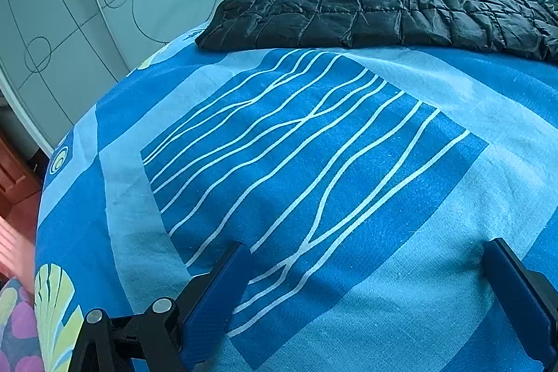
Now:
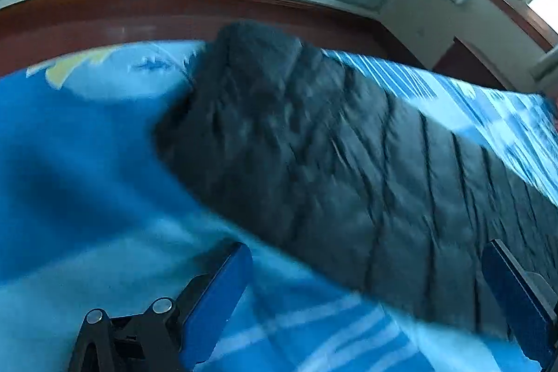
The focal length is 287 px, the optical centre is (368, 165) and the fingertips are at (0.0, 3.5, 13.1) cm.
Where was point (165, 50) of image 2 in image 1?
[197, 27]
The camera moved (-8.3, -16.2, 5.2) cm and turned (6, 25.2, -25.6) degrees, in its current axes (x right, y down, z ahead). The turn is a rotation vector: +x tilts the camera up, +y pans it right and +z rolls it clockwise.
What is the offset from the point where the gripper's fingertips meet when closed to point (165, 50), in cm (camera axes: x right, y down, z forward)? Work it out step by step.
In image 1: (197, 27)
Lens distortion: too large to triangulate
Estimated depth ≈ 14.3 cm
Right of the camera ≈ -13.5 cm
Down from the camera ≈ -7.7 cm
From the fingertips = (right, down, depth) - fingertips = (-13.5, -7.7, 14.3) - (0.0, 3.5, 13.1) = (-13.5, -11.2, 1.2) cm
Would the fingertips close on that exact spot? no
